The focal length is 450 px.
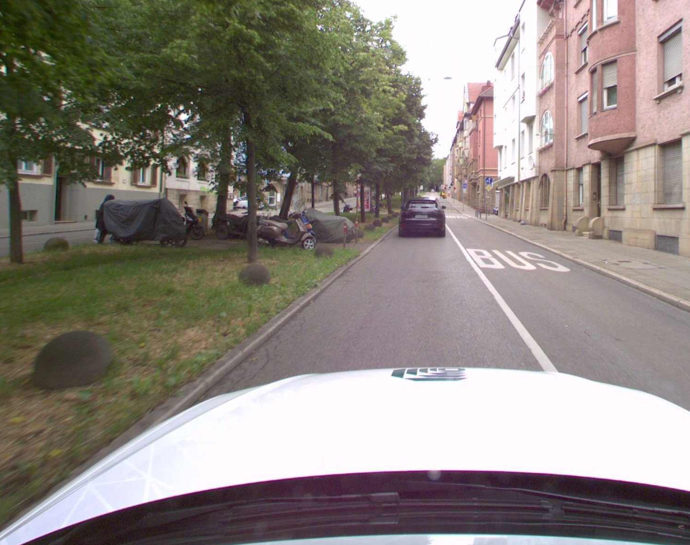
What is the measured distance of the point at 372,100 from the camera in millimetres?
16115

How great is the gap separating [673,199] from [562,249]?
3568mm

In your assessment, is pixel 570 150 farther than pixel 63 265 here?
Yes

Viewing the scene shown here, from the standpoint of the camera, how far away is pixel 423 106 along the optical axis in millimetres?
28718

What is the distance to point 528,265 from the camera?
10523mm

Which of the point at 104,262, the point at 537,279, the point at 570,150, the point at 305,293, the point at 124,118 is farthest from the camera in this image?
the point at 570,150

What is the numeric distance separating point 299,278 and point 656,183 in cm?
1157

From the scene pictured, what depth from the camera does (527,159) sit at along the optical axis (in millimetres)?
26720

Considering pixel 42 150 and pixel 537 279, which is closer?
pixel 537 279

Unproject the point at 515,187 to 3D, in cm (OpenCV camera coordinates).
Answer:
(1280, -613, 3144)

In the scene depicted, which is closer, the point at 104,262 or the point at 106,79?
the point at 106,79

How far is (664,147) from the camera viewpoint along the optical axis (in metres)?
12.1

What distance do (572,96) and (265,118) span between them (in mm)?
17868

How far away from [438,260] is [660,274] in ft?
16.3

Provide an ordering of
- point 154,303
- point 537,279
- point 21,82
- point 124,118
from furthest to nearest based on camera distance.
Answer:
point 124,118, point 537,279, point 154,303, point 21,82

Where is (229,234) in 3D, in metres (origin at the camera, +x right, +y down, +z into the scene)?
(-3.97, -1.45, 17.10)

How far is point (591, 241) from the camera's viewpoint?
15540 mm

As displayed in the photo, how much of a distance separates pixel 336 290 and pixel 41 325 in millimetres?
3965

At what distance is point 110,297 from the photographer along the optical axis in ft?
20.6

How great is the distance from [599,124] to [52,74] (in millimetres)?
15990

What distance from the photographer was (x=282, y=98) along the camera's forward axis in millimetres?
8865

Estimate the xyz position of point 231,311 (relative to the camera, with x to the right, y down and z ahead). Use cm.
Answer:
(-130, 42, 594)

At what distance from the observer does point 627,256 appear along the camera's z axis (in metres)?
11.2
